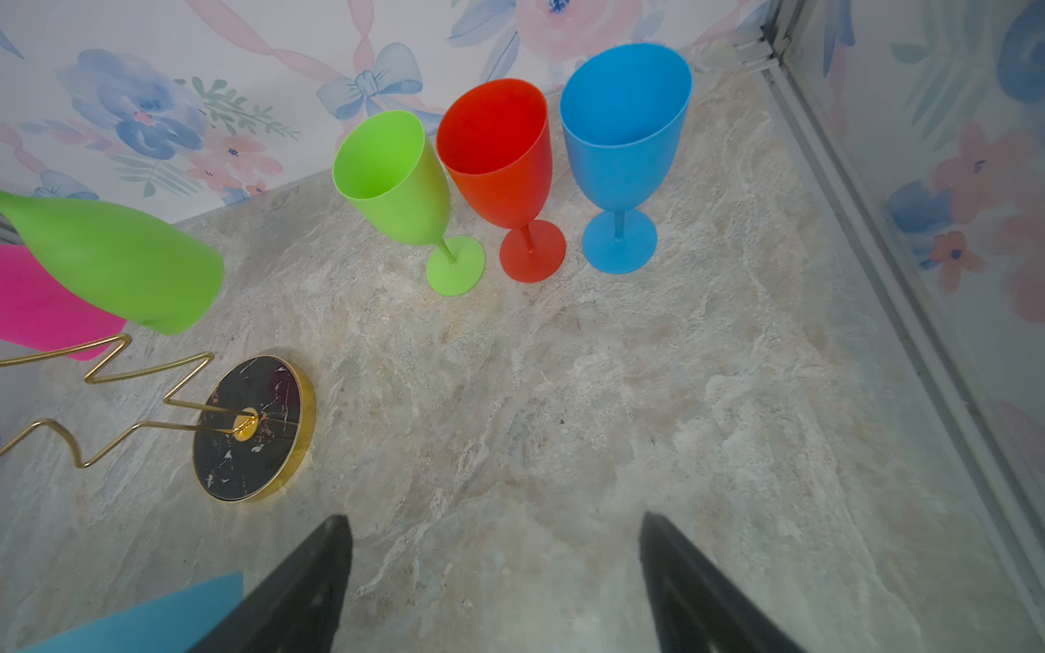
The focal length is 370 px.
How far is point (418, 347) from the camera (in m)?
0.414
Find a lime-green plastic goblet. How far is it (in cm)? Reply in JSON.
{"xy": [400, 189], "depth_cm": 27.4}
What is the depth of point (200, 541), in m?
0.410
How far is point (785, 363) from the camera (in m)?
0.308
